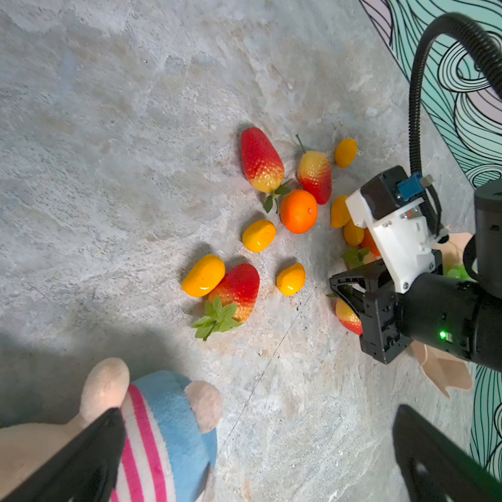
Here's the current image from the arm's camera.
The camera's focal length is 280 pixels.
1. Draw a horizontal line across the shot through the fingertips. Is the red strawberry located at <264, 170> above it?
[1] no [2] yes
2
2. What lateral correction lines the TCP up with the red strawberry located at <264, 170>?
0.004 m right
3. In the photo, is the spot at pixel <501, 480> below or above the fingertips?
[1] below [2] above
1
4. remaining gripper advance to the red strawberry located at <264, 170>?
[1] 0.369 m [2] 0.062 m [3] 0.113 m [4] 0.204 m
4
